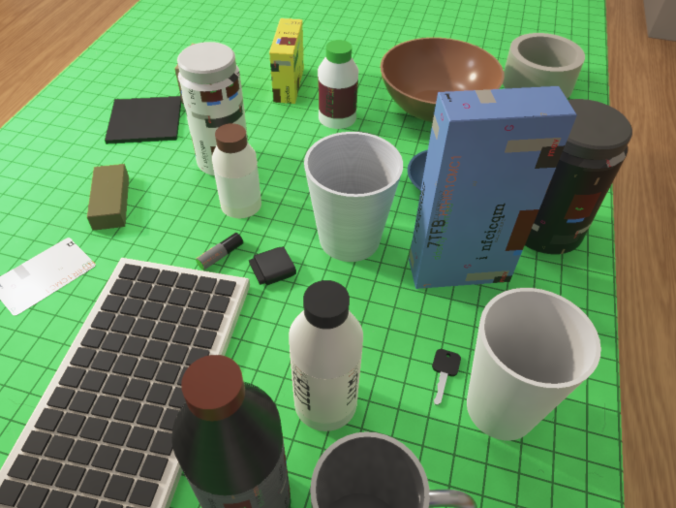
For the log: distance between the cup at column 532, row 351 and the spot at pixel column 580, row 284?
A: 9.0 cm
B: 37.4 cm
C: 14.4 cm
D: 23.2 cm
C

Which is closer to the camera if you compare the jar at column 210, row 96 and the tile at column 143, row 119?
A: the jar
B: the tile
A

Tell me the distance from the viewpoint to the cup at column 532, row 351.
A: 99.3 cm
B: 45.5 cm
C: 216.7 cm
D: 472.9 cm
B

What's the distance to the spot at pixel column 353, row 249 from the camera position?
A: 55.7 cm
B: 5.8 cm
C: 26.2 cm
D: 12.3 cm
A

